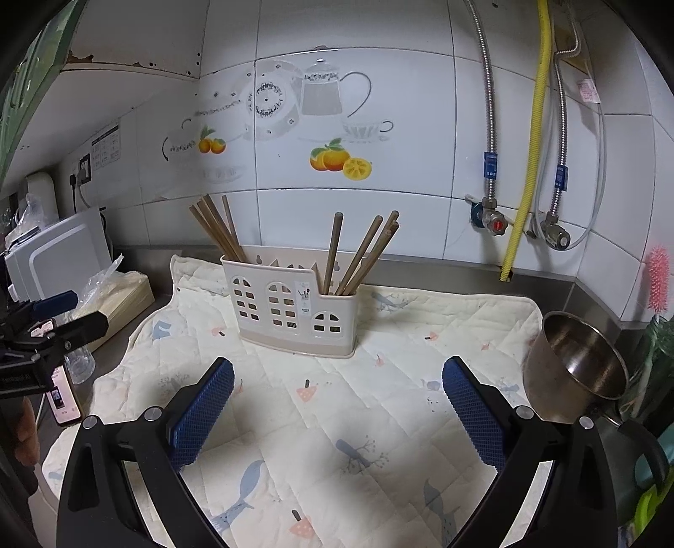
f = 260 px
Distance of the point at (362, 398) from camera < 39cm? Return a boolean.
true
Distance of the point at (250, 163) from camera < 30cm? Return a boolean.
false
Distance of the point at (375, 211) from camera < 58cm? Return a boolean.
true
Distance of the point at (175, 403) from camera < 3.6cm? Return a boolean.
false
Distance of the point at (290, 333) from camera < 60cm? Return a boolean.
true
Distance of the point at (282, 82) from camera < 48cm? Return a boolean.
true
